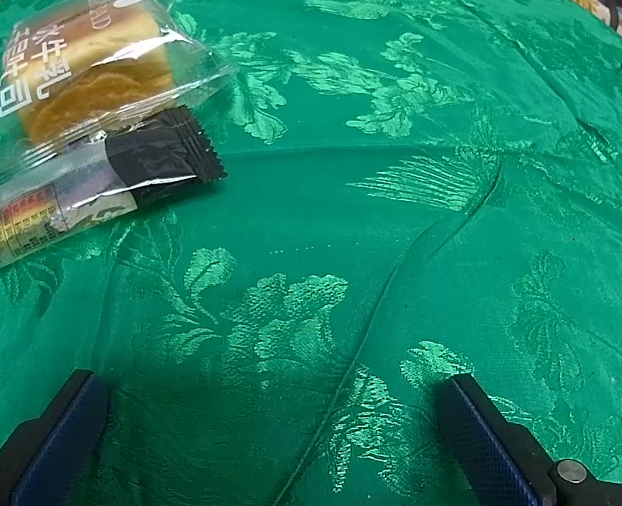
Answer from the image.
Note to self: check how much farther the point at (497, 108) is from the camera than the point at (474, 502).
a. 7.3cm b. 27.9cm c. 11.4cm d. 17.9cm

c. 11.4cm

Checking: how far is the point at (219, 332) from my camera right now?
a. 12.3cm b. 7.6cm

a. 12.3cm

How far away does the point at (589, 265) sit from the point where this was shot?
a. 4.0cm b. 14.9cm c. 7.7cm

b. 14.9cm

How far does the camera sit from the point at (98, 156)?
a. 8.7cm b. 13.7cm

b. 13.7cm

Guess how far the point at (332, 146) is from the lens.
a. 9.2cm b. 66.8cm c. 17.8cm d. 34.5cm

c. 17.8cm

